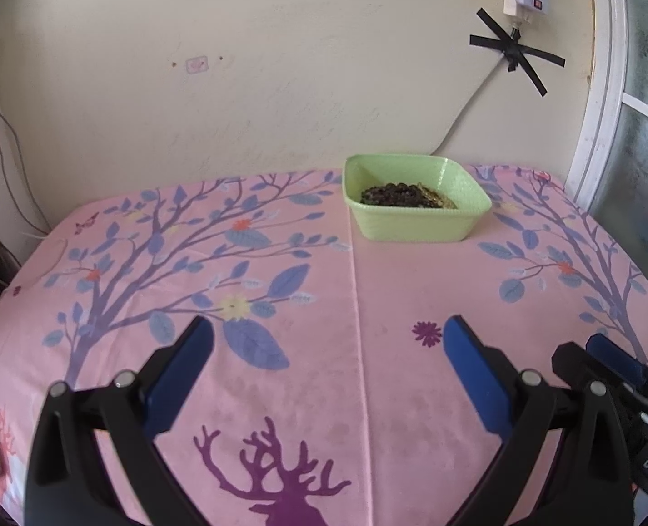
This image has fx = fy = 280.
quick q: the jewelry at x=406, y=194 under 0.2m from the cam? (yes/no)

No

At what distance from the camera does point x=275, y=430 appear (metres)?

Approximately 0.17m

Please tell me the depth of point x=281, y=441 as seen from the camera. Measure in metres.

Approximately 0.17m

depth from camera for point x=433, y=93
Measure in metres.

Approximately 0.36m

